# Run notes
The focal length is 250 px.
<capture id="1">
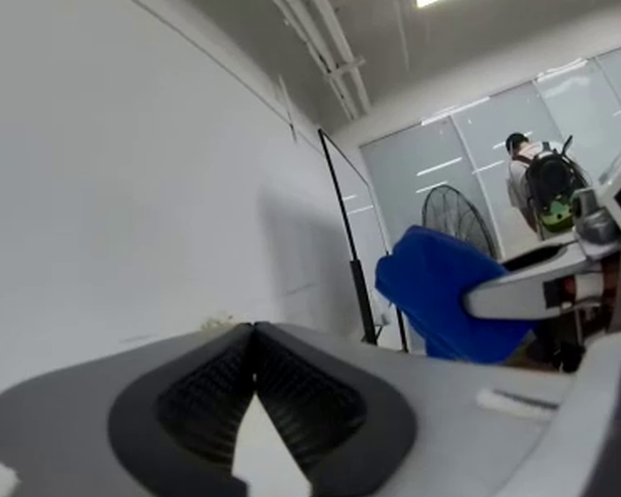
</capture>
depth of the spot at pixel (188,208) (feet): 2
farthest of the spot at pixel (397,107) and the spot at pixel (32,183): spot at pixel (397,107)
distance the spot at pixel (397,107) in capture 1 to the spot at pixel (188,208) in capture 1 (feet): 9
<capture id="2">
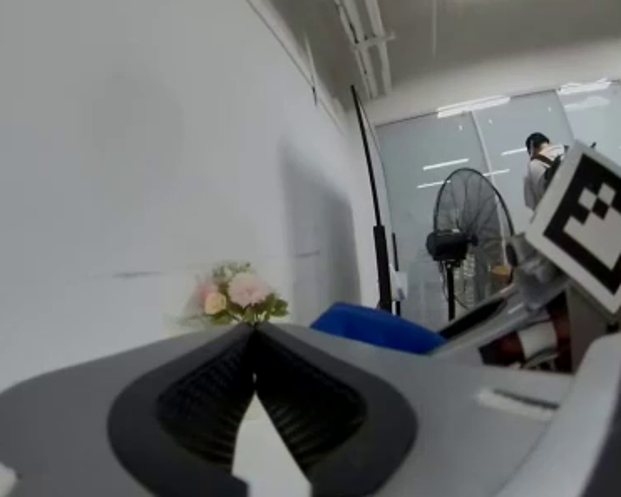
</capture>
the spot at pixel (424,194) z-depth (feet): 9
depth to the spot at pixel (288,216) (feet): 3
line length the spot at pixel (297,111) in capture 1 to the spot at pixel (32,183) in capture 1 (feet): 6
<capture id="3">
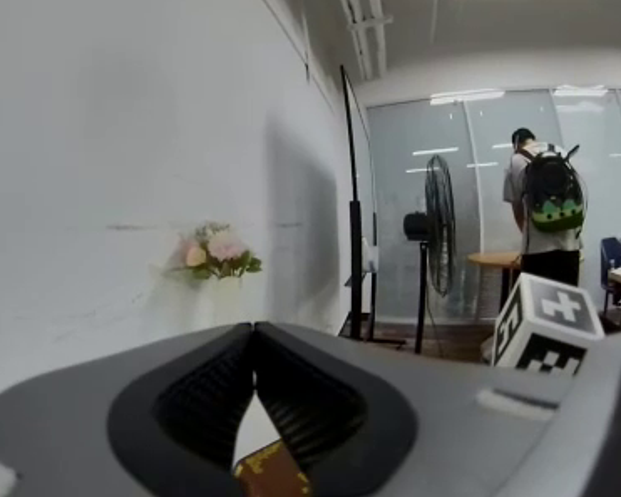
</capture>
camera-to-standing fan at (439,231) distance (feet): 5
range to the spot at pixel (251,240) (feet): 3
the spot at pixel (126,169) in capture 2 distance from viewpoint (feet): 1
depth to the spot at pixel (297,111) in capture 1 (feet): 6
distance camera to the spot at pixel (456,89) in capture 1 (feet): 8
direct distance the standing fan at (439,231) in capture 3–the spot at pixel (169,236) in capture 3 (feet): 4
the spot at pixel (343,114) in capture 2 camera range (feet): 9
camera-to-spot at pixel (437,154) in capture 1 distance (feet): 8
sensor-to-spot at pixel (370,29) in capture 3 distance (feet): 6
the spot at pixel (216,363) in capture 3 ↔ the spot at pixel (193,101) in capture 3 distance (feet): 2
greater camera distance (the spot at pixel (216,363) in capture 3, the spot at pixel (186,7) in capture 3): spot at pixel (186,7) in capture 3
